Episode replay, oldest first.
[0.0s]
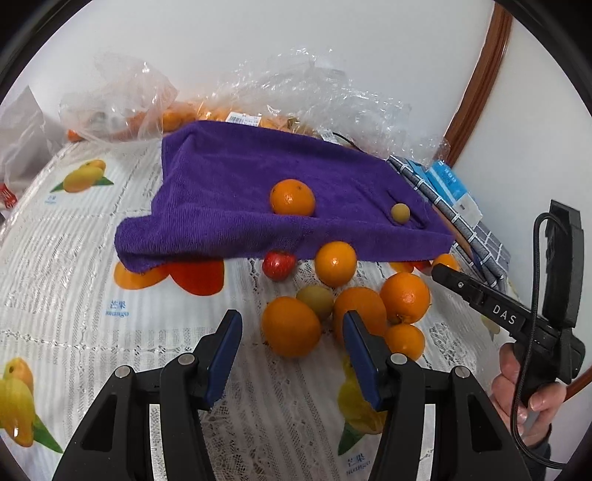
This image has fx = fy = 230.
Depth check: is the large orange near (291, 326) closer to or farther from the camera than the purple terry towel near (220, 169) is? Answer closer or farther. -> closer
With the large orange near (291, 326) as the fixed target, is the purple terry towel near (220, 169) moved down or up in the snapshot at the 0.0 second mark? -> down
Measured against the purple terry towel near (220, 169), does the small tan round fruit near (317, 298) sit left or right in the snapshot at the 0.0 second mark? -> right
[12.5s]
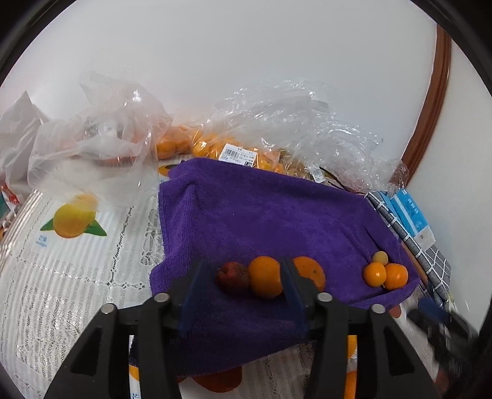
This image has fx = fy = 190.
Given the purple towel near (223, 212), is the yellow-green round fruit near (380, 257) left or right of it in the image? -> right
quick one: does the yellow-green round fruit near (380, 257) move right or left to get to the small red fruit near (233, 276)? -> left
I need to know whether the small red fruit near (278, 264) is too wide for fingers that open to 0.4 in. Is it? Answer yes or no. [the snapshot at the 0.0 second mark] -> Yes
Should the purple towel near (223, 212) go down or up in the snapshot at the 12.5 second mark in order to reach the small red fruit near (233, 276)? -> down
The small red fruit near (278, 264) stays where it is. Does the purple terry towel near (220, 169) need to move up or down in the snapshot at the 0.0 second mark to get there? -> down
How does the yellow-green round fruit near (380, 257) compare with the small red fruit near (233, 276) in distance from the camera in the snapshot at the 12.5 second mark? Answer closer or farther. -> farther
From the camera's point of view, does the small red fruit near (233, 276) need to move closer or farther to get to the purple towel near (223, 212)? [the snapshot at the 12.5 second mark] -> farther
